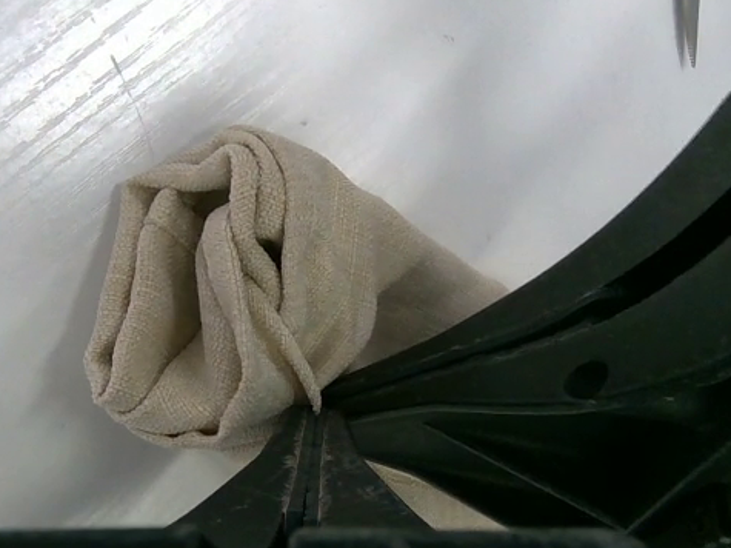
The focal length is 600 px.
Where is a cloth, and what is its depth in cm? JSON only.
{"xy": [263, 277], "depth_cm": 13.3}
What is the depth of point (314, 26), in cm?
16.3
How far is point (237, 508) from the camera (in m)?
0.08
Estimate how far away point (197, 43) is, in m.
0.15
